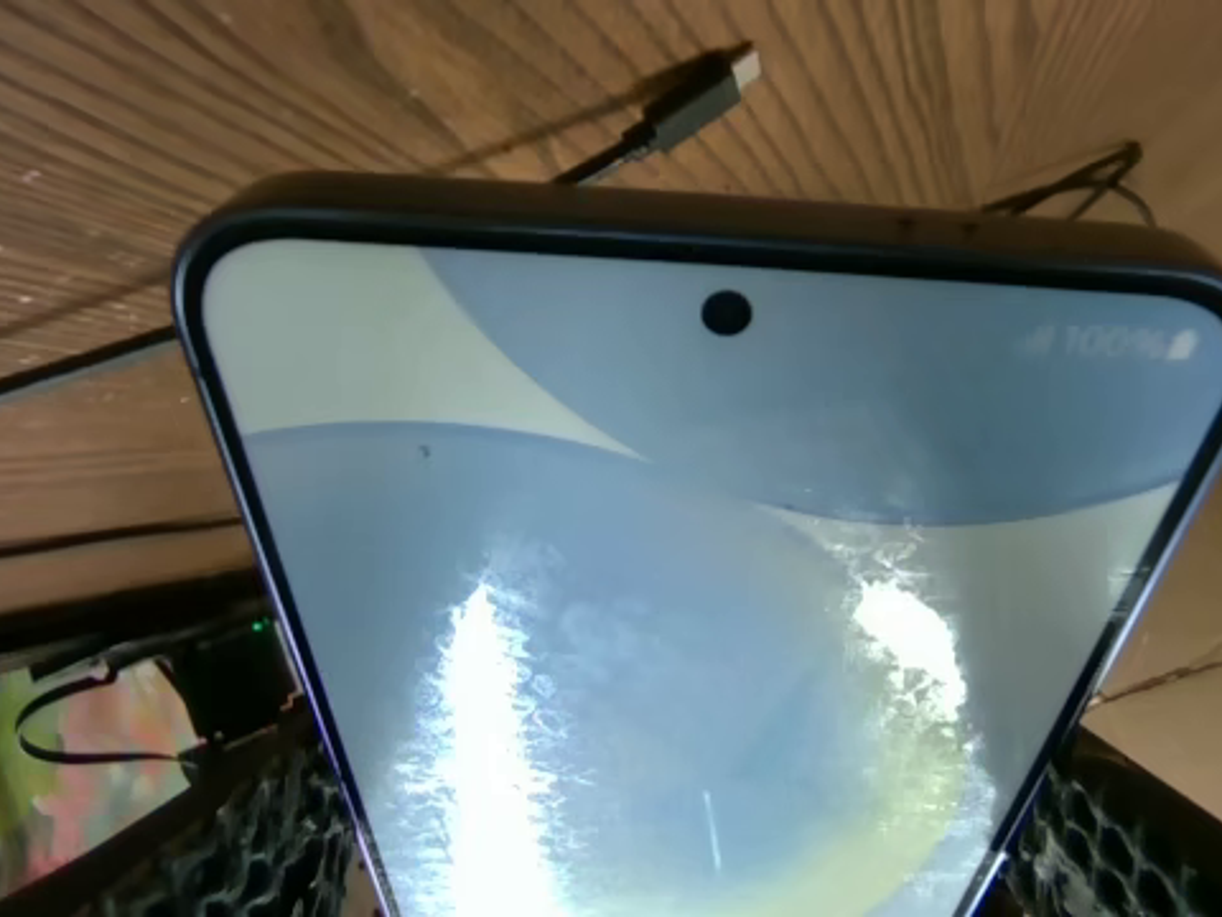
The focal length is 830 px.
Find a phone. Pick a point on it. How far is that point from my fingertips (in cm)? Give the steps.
Where the fingertips would meet: pixel (693, 753), depth ≈ 9.5 cm
Phone: pixel (726, 472), depth ≈ 6.5 cm
Ahead = object depth − fingertip depth = 6.5 − 9.5 = -3.0 cm
Right of the fingertips ≈ 0.3 cm
Down from the fingertips ≈ -3.3 cm
Total distance = √(ahead² + right² + down²) = √((-3.0)² + 0.3² + (-3.3)²) = 4.5 cm
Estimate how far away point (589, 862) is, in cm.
9.5
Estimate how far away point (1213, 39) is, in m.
0.281
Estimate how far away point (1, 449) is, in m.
0.216
